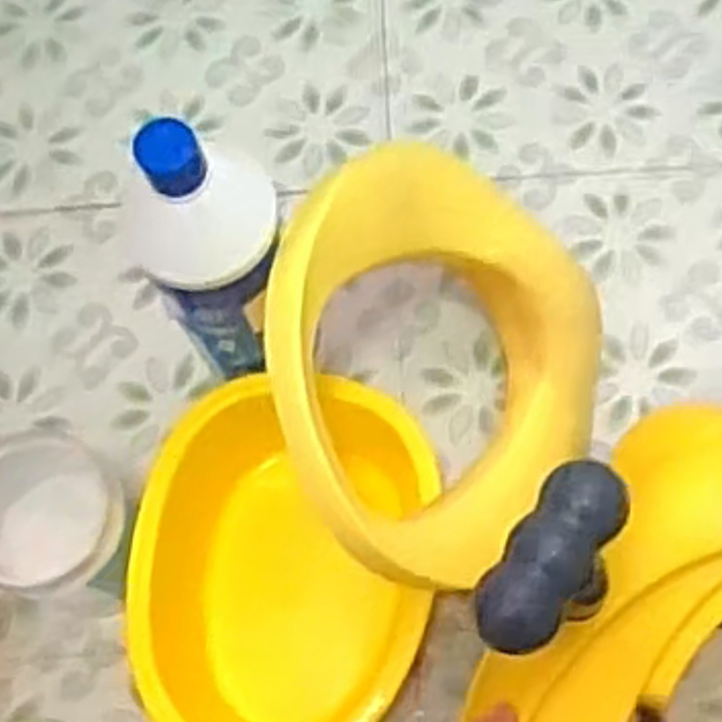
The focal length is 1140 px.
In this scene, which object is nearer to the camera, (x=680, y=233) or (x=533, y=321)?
(x=533, y=321)

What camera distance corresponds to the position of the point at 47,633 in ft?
2.348

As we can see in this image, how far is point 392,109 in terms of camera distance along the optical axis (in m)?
0.802

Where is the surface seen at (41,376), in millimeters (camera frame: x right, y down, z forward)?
(-207, 10, 758)

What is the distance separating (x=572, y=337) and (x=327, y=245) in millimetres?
191

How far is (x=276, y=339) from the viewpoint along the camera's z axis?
20.81 inches

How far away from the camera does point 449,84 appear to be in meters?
0.791

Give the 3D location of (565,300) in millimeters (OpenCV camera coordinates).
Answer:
(121, -35, 666)

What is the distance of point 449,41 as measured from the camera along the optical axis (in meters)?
0.813

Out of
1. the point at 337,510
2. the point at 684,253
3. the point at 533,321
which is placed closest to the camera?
the point at 337,510

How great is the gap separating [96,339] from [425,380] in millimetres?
219

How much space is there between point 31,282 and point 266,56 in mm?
230

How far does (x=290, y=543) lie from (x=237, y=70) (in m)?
0.342

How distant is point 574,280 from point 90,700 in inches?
15.01

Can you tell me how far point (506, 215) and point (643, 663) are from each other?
10.18 inches

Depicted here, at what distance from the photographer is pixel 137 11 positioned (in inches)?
33.55

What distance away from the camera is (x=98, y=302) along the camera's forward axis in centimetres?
77.8

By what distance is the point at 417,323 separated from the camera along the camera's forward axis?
0.746 metres

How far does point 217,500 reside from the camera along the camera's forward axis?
2.265 ft

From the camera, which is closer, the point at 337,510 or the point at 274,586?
the point at 337,510

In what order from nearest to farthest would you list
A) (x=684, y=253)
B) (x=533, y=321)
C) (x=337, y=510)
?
1. (x=337, y=510)
2. (x=533, y=321)
3. (x=684, y=253)

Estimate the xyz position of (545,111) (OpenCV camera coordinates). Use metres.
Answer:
(0.129, -0.174, 0.792)
